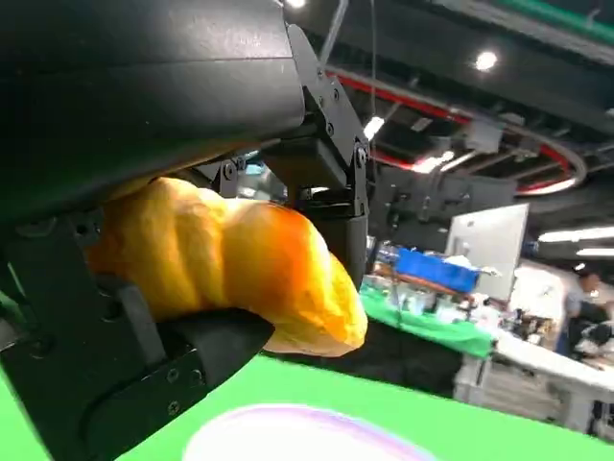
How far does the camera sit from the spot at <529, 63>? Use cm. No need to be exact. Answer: about 318cm
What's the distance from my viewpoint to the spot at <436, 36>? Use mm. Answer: about 3142mm
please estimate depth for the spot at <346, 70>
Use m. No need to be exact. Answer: about 3.69m
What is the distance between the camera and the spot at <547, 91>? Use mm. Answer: about 3276mm
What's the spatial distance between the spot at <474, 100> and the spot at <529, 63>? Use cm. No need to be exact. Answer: about 61cm
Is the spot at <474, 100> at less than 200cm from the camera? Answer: no
